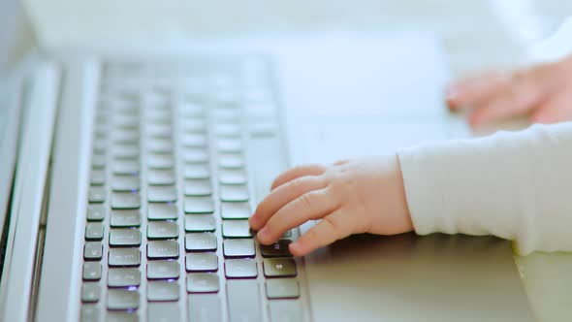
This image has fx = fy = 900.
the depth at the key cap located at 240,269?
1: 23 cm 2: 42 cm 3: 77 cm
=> 2
